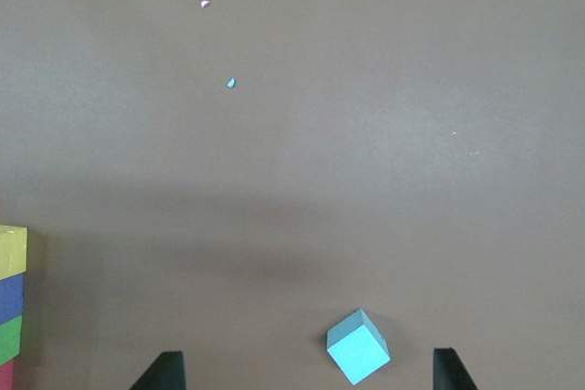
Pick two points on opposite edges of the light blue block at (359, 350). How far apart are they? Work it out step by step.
Actual span: about 7.5 cm
Edge pixels: (340, 323), (374, 371)
Apparent span = sqrt((374 - 340)^2 + (371 - 323)^2) = 59 px
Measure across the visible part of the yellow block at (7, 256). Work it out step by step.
Actual span: about 6.8 cm
Edge pixels: (7, 226), (7, 277)
Apparent span = 277 - 226 = 51 px
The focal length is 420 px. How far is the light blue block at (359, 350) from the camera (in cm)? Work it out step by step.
Depth = focal length * actual span / apparent span = 420 * 7.5 / 59 = 53.4 cm
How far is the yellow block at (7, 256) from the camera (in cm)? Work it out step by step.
Depth = focal length * actual span / apparent span = 420 * 6.8 / 51 = 56.0 cm
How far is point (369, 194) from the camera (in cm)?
57.1
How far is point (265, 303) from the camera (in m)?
0.59
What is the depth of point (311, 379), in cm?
59.4
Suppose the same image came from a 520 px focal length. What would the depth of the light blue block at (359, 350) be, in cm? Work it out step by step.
Depth = focal length * actual span / apparent span = 520 * 7.5 / 59 = 66.1 cm
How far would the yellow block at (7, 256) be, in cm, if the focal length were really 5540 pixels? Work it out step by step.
Depth = focal length * actual span / apparent span = 5540 * 6.8 / 51 = 738.7 cm
